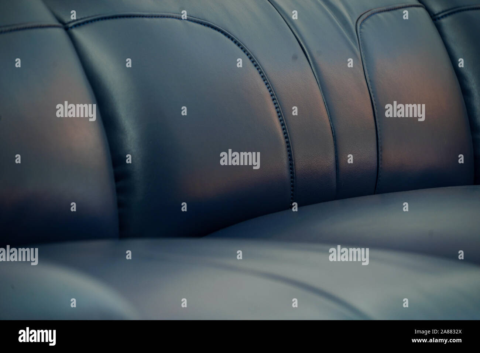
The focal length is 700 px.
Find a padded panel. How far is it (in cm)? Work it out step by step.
Location: (180, 136)
Endpoints: (120, 19), (241, 218)
Size in pixels = sqrt((241 - 120)^2 + (218 - 19)^2) = 233 px
Physical size: about 46.8 cm
Depth = focal length * physical size / size in pixels = 700 * 46.8 / 233 = 140.6 cm
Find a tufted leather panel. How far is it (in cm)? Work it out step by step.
Location: (414, 85)
Endpoints: (391, 7), (434, 186)
Size in pixels = sqrt((434 - 391)^2 + (186 - 7)^2) = 184 px
Physical size: about 46.2 cm
Depth = focal length * physical size / size in pixels = 700 * 46.2 / 184 = 175.8 cm
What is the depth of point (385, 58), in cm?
175.8
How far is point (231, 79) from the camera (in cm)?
148.2
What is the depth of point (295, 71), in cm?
160.0
